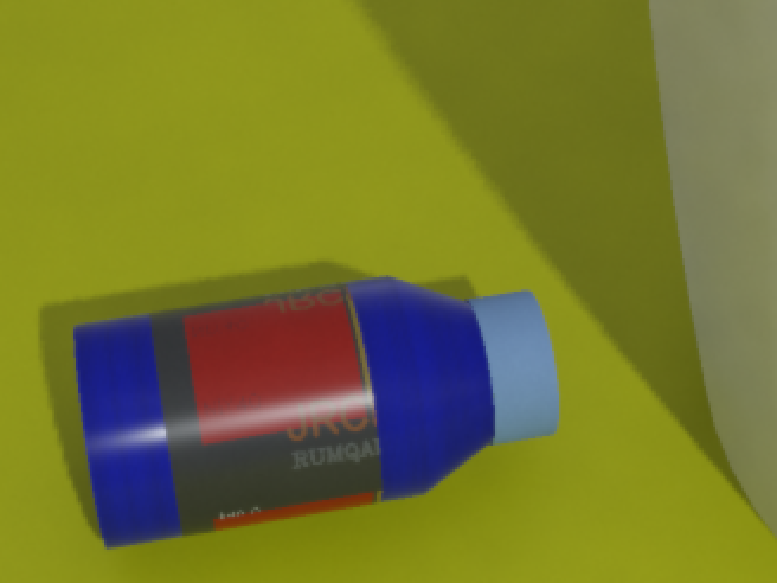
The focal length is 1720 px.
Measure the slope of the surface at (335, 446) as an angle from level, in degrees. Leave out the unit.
63

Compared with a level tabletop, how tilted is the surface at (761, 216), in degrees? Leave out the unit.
80

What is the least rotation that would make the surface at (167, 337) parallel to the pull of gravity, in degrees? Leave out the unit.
81

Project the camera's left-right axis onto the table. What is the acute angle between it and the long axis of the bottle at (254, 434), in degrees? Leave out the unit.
11

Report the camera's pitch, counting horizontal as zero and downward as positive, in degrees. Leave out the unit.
49

